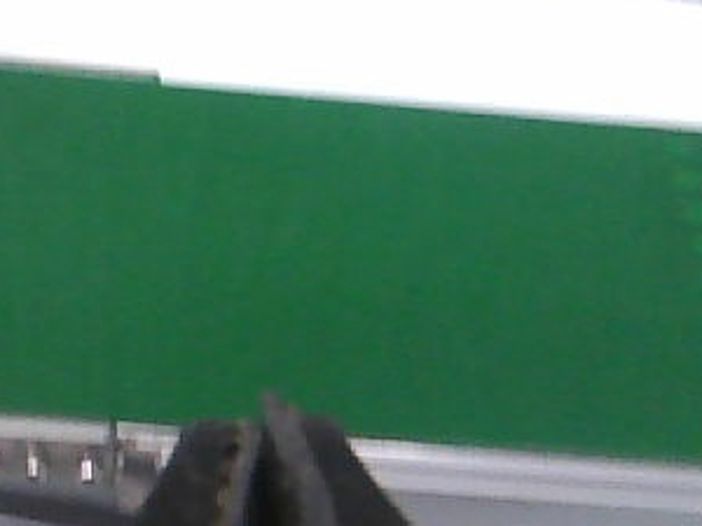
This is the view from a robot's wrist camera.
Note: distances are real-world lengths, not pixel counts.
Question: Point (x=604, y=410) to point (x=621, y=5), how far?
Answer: Roughly 31.2 cm.

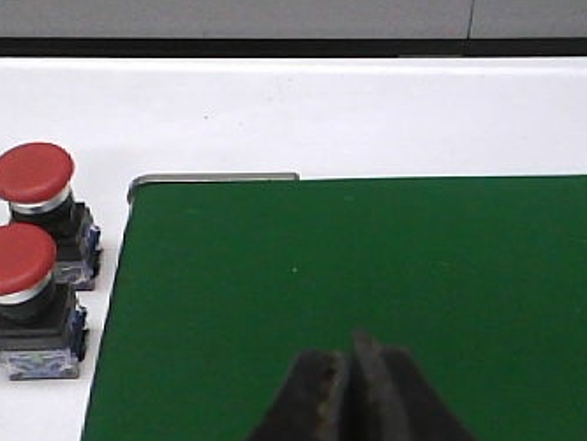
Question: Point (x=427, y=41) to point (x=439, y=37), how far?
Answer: Roughly 0.9 cm.

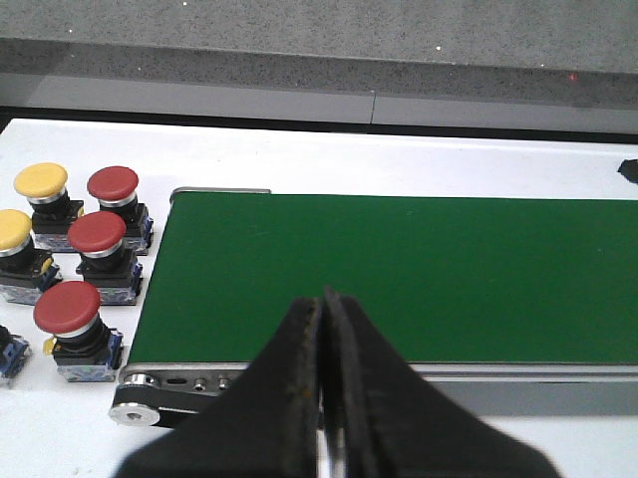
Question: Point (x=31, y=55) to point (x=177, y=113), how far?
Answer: Roughly 15.4 cm.

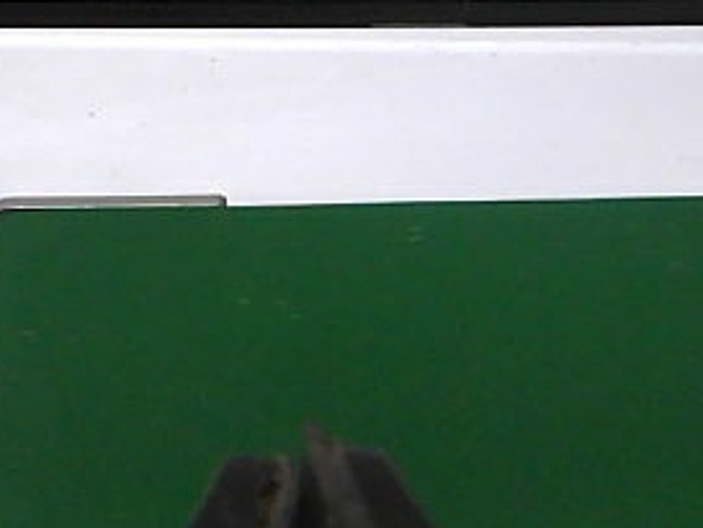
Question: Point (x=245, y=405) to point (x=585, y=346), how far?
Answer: Roughly 10.0 cm.

